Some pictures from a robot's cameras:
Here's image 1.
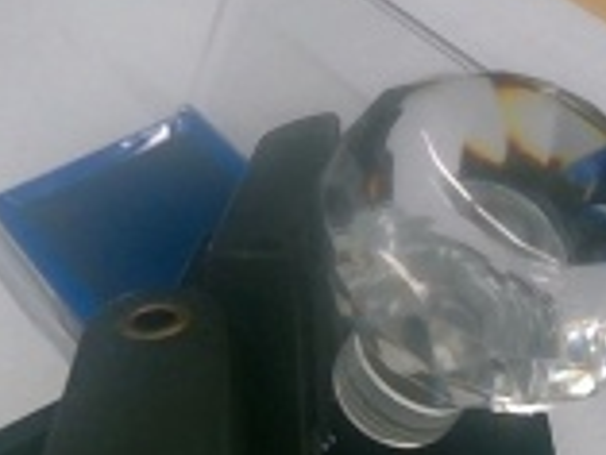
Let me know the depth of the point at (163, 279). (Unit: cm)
Approx. 28.6 cm

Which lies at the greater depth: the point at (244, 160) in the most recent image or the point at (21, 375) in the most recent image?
The point at (244, 160) in the most recent image

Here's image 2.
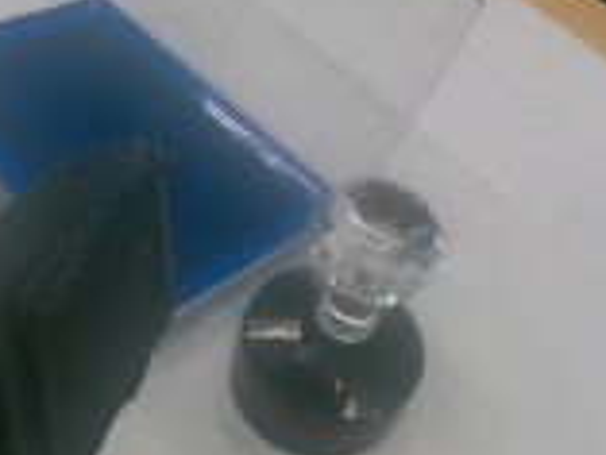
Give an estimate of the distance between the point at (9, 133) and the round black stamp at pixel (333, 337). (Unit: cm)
Approx. 12.4 cm

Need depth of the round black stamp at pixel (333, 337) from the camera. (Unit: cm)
Approx. 22.9 cm

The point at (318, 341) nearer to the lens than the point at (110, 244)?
No

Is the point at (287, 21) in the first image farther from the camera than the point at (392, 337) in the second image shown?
Yes

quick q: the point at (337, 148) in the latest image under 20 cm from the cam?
No

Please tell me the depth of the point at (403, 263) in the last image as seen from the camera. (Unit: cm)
Approx. 20.2 cm

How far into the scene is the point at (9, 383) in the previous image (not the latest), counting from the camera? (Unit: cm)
Approx. 27.6 cm

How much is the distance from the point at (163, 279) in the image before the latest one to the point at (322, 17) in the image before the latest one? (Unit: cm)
Approx. 10.3 cm

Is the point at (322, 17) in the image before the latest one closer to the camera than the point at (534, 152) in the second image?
Yes

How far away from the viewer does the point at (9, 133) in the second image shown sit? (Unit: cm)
Approx. 27.5 cm

